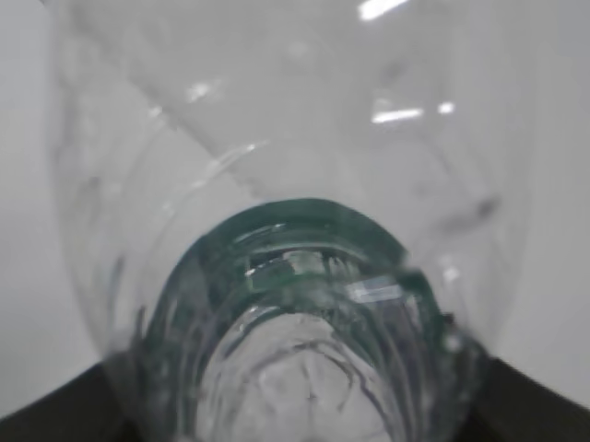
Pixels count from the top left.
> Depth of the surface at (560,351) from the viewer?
Along the camera's viewing axis, the surface at (560,351) is 45.2 cm out.
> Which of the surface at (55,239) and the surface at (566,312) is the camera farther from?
Of the surface at (55,239) and the surface at (566,312), the more remote from the camera is the surface at (566,312).
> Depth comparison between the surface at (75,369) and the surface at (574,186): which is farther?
Of the two, the surface at (75,369) and the surface at (574,186), the farther is the surface at (574,186).
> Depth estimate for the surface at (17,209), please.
The surface at (17,209) lies at roughly 35.3 cm from the camera.
